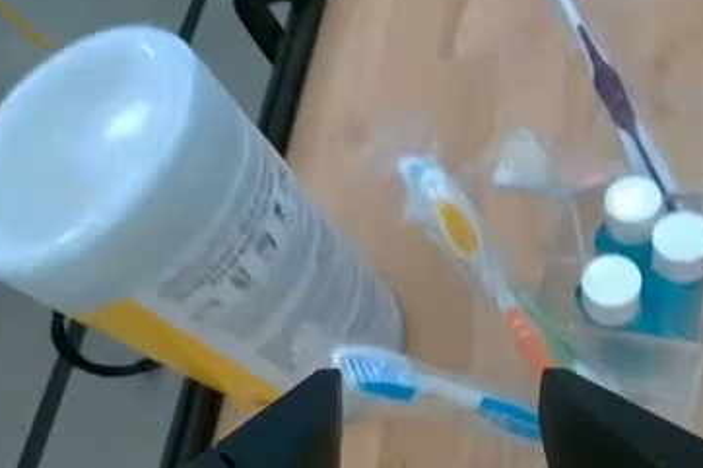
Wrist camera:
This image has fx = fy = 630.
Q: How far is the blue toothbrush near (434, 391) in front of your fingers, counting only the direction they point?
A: 8.9 cm.
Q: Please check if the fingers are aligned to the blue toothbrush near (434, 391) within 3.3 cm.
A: No.
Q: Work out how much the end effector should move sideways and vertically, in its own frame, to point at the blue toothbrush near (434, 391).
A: Right: 0.8 cm / down: 5.2 cm.
